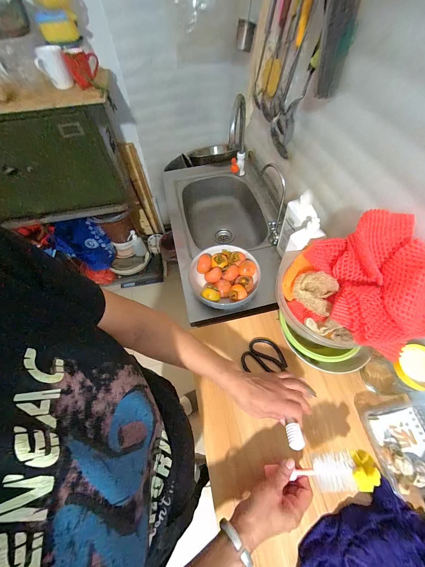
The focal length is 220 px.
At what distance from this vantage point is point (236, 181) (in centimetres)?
93.4

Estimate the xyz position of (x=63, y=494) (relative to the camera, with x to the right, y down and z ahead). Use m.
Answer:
(-0.107, 0.152, 0.154)

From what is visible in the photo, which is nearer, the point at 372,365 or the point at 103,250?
the point at 372,365

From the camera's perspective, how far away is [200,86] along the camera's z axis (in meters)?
0.800

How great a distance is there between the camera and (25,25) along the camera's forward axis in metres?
0.615

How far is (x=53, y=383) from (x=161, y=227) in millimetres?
1396

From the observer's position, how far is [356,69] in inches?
15.15

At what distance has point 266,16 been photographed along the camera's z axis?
1.534 ft

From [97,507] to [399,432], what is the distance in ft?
1.797

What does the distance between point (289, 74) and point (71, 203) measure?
0.870 metres

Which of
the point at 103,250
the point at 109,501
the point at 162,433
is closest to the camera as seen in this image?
the point at 109,501

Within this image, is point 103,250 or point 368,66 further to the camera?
point 103,250

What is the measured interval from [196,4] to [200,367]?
28.70 inches

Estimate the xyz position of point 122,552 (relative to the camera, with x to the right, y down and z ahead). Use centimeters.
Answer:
(-7.1, 21.4, 16.6)

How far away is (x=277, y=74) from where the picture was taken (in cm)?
56.6

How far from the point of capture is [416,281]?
332 millimetres

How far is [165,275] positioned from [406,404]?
4.603ft

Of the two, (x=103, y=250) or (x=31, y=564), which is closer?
(x=31, y=564)

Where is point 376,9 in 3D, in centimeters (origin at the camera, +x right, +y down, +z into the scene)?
(23.7, -39.1, 31.9)

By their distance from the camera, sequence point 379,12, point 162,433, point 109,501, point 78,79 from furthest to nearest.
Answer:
point 78,79, point 379,12, point 162,433, point 109,501

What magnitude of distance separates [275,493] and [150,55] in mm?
1084

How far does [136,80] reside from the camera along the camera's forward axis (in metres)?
0.794

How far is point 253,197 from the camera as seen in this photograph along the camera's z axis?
93.2cm
